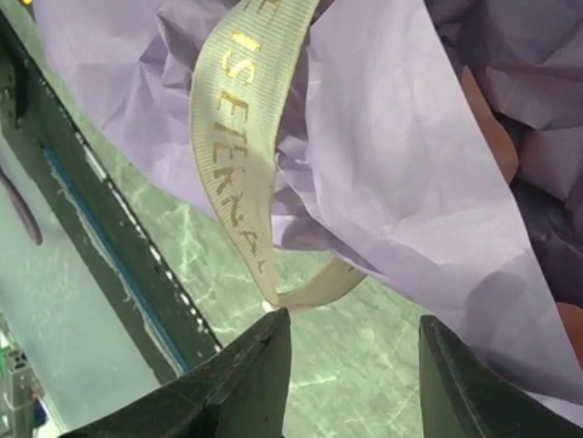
**Question:** Quick one: depth of point (277, 231)?
**Answer:** 0.171 m

**Question:** In terms of distance from the camera, by what margin does point (50, 263) exceed point (409, 149)?
**Answer:** 0.539 m

**Question:** Farther one, point (412, 268) or point (213, 189)?
**Answer:** Point (213, 189)

**Question:** Taking depth into account, what's the distance between point (277, 231) and point (409, 149)?
**Answer:** 0.064 m

**Question:** Looking at this photo, would you say point (485, 3) is nearer to the camera than point (247, 394)?
**Answer:** No

**Question:** Say how far point (247, 394) is from point (213, 189).
**Answer:** 0.080 m

**Question:** Tell me how far it is between point (412, 268) and point (50, 263).
**Answer:** 0.596 m

